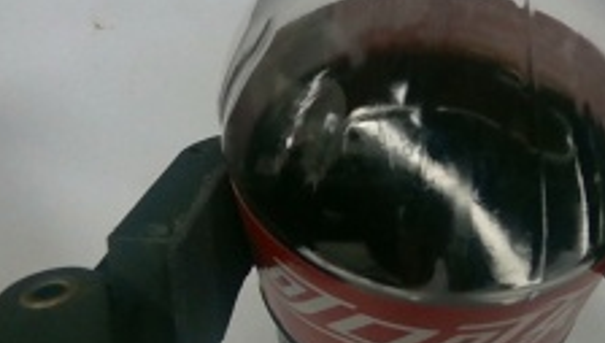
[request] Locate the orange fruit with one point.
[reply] This image doesn't seem to have an orange fruit in it.
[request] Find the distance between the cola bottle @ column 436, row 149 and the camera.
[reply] 67 mm
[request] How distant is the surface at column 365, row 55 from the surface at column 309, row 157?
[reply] 14 mm
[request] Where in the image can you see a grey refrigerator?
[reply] This image doesn't seem to have a grey refrigerator in it.
